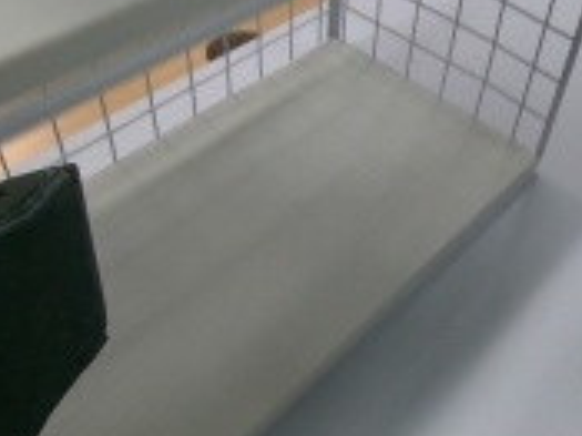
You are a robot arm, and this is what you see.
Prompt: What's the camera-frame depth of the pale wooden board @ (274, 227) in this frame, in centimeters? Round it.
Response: Approximately 35 cm

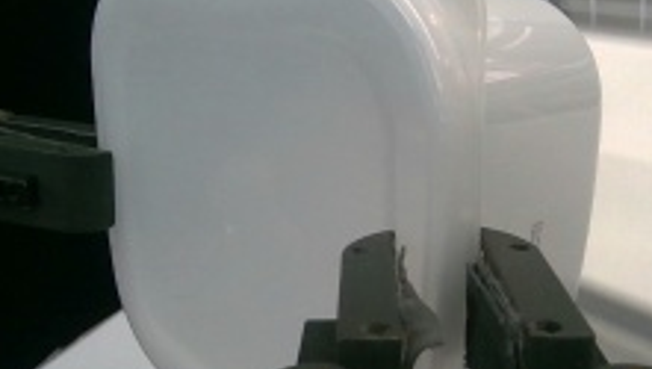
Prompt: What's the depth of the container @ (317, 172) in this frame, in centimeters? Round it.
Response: Approximately 14 cm

